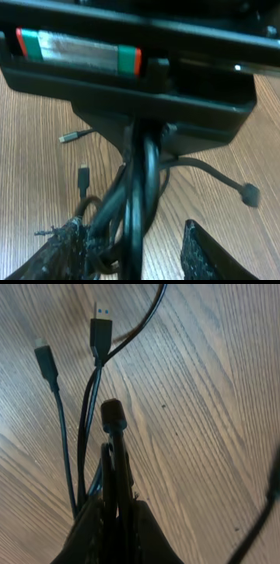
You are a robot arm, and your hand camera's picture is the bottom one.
Behind the spot at (91,540), at a greater camera distance, sits the brown-tipped plug seen at (112,417), by 0.062 m.
From the viewpoint of this photo, the flat USB plug seen at (100,330) is 0.264 m away.
Depth comparison of the spot at (242,362) and the spot at (57,515): the farther is the spot at (57,515).
